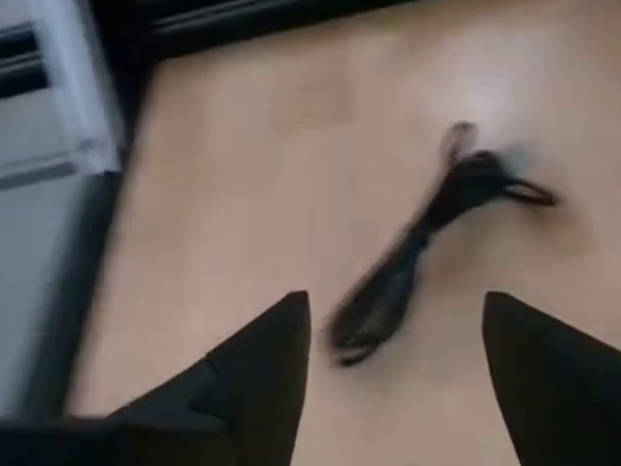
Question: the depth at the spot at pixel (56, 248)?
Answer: About 28.6 cm.

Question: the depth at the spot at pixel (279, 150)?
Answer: About 28.9 cm.

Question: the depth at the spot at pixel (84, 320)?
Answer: About 25.3 cm.

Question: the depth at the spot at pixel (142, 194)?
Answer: About 29.7 cm.

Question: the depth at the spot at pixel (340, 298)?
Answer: About 22.1 cm.

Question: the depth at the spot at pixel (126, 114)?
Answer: About 34.6 cm.

